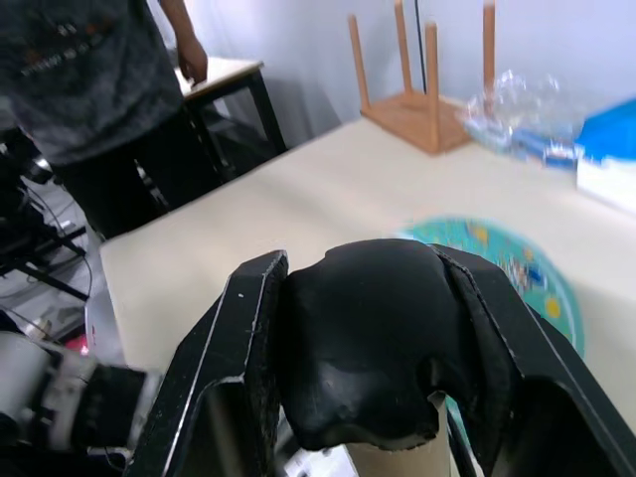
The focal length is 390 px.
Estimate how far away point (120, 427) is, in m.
0.284
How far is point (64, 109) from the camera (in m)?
0.812
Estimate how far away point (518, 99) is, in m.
0.634
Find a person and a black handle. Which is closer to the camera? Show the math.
Person: pixel (88, 88), depth ≈ 81.3 cm
Black handle: pixel (363, 337), depth ≈ 6.8 cm
Comparison: 6.8 < 81.3
Answer: black handle
